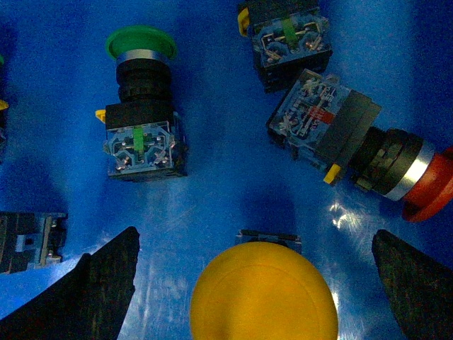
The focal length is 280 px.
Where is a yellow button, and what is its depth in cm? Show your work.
Position in the image: (263, 297)
Endpoints: (194, 290), (329, 290)
Size in pixels = 329 − 194 = 135 px
True size ≈ 3.6 cm
Distance = focal length × true size / size in pixels = 280 × 3.6 / 135 = 7.5 cm
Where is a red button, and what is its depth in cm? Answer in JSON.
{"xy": [433, 185], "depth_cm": 10.9}
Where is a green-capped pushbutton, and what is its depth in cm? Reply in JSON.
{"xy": [141, 46], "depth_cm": 14.6}
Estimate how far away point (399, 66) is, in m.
0.155
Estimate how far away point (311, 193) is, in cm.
14.9
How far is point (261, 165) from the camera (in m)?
0.156
